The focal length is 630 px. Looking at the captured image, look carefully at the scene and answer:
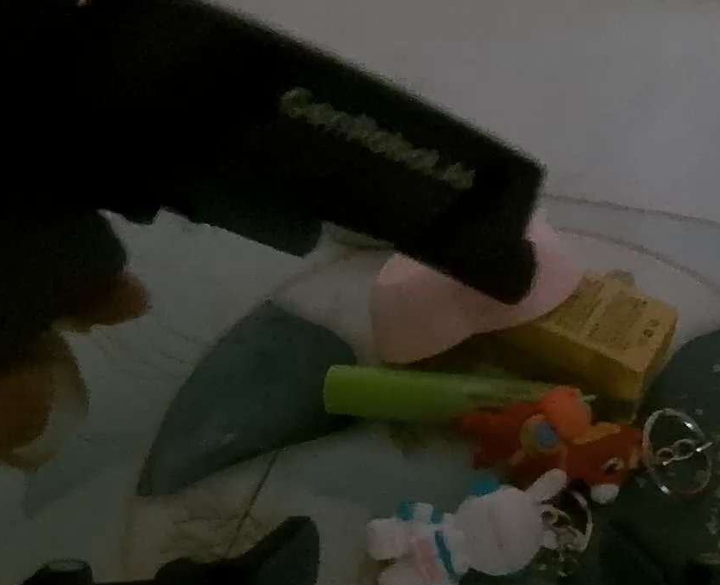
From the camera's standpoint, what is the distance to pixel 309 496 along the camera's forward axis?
0.190m

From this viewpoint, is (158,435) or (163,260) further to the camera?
(163,260)

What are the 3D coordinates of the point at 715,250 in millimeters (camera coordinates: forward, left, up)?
(228, -139, 21)

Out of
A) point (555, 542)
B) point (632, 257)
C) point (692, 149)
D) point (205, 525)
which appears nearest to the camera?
point (555, 542)

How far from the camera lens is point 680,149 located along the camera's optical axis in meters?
0.275

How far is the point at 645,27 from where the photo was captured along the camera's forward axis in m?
0.367

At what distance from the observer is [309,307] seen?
0.239m

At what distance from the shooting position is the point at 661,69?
0.328 m

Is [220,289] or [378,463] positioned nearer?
[378,463]

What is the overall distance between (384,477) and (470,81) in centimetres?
23.3

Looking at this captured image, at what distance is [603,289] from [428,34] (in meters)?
0.263

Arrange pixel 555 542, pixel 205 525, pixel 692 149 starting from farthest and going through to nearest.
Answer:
pixel 692 149 > pixel 205 525 > pixel 555 542

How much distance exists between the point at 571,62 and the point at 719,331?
20.2cm

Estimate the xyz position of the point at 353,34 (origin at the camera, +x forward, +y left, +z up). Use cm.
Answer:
(40.1, 0.9, 17.0)

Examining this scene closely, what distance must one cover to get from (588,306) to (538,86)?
7.42 inches

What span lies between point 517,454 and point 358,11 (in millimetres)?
359

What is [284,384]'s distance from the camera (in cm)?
21.6

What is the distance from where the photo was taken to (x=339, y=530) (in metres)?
0.180

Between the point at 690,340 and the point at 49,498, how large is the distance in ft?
0.767

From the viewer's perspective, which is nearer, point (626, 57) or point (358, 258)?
point (358, 258)

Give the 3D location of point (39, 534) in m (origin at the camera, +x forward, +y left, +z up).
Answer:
(0.194, 0.115, -0.078)

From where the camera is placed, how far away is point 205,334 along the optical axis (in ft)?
0.787

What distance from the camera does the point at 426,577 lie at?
0.155m
